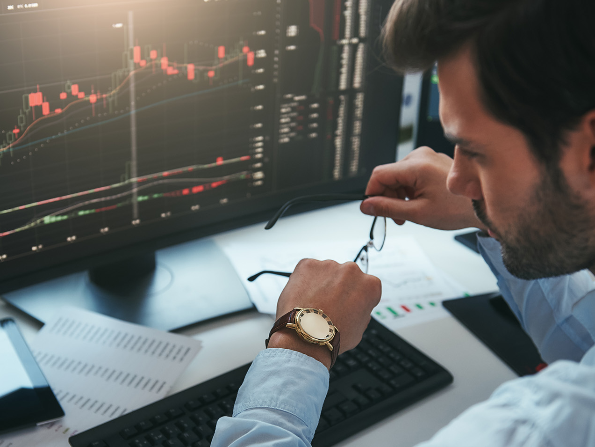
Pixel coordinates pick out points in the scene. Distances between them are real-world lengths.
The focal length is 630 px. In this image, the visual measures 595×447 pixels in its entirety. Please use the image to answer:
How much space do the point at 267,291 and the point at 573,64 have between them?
2.13 feet

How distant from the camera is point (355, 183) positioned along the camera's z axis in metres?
1.13

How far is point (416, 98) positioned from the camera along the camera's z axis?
4.98 ft

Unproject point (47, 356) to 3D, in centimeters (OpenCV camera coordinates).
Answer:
(-34, 18, 87)

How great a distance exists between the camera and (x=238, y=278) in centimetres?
109

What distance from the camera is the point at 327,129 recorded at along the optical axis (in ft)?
3.43

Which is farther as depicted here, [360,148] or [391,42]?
[360,148]

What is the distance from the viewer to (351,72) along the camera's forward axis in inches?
40.5

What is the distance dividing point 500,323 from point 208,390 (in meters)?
0.49

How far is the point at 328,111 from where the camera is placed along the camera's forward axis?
1032mm

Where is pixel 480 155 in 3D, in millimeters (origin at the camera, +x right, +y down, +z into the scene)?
(183, -68, 634)

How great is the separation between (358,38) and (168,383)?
0.60m

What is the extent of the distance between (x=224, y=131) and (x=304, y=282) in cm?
29

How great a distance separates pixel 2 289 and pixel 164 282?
11.4 inches

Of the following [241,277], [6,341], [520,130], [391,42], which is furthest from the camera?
[241,277]

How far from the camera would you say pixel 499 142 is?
61 cm

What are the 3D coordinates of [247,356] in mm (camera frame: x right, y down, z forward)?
(-71, 191, 908)

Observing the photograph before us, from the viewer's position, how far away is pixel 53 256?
85 cm

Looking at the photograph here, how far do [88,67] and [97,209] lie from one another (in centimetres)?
20

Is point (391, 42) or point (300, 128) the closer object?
point (391, 42)

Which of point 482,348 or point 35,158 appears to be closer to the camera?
point 35,158

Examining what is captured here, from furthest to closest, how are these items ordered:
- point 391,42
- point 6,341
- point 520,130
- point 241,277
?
point 241,277 → point 6,341 → point 391,42 → point 520,130

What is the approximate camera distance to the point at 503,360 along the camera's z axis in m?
0.92
